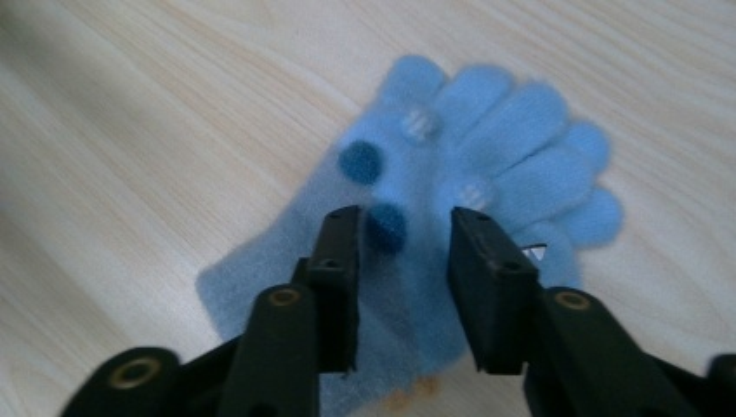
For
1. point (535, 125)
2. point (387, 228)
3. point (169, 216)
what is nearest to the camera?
point (387, 228)

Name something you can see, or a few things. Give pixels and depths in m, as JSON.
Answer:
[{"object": "glove", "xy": [495, 148], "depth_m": 0.117}]

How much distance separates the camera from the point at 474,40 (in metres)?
0.147

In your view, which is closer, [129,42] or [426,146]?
[426,146]

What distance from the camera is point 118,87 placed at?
6.36 inches

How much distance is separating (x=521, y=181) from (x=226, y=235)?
0.108m

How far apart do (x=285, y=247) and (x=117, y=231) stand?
0.285 feet

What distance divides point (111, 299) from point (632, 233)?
0.630 ft

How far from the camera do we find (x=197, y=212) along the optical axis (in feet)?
0.483

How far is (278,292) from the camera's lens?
7.0 cm

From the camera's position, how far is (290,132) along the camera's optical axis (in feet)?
0.488

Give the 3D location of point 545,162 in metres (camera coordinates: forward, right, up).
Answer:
(0.126, 0.060, 0.015)

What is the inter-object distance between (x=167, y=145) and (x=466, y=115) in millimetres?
118

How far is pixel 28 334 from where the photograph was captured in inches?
5.74

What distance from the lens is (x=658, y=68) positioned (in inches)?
5.39

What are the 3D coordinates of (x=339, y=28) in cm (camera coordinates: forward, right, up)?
(15.4, -1.2, 7.4)

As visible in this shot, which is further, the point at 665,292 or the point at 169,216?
the point at 169,216

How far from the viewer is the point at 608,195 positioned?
125 mm
